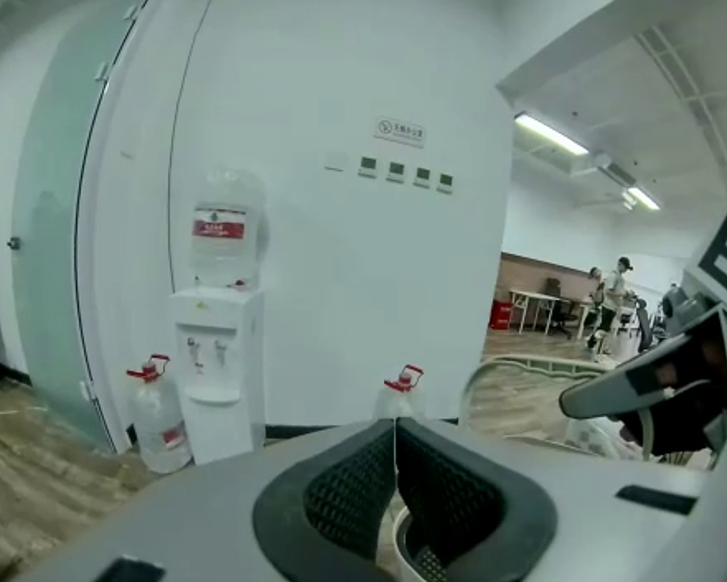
Query: Distance of the point at column 272, row 355 from the lens (centimeters)? A rough figure will do. Leave out the unit.
Result: 112
Query: Need depth of the point at column 274, row 464 from the camera. (Unit: centimeters) A rough figure will do. Leave out the unit.
Result: 7
Query: The point at column 490, row 490 is how far from the camera (centimeters)? A rough figure will do. Leave out the unit.
Result: 5
Query: Say which is nearer to the lens: the point at column 180, row 332 or the point at column 307, row 236.
Result: point at column 180, row 332
Query: Give the depth of the point at column 589, row 175 relative to the camera. (Unit: centimeters) A rough figure will do. Leave out the unit.
Result: 287
Query: Measure how far the point at column 272, row 355 and the point at column 274, row 464 are from each other. (Unit: centimeters) A rough figure will do. Leave out the unit.
Result: 115
